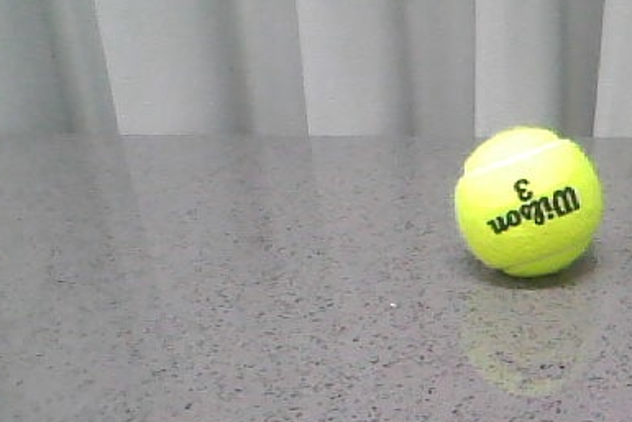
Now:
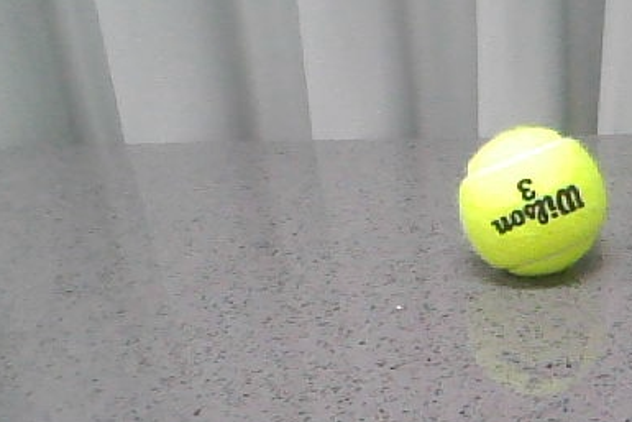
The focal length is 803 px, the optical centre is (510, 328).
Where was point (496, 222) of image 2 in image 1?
[492, 222]
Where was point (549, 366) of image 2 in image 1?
[542, 367]
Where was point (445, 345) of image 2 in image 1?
[438, 344]
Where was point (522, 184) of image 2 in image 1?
[519, 185]
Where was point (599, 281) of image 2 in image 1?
[594, 283]
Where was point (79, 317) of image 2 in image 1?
[71, 308]
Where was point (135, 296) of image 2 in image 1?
[127, 288]
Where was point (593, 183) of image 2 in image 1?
[589, 185]
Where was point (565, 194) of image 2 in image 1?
[561, 195]
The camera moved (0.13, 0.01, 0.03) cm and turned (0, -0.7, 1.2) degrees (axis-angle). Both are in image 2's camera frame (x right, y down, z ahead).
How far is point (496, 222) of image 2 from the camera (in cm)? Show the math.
In image 1: (492, 222)
Lens distortion: small
Without the rotation = (492, 222) rotated by (0, 0.7, -1.2) degrees = (500, 222)
Parallax in x = 500 - 496 = 4 px, too small to triangulate
Estimated depth ≈ 36.2 cm
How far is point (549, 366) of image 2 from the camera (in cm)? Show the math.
In image 1: (542, 367)
Lens distortion: small
Without the rotation = (542, 367) rotated by (0, 0.7, -1.2) degrees = (553, 366)
Parallax in x = 553 - 549 = 4 px, too small to triangulate
Estimated depth ≈ 31.4 cm
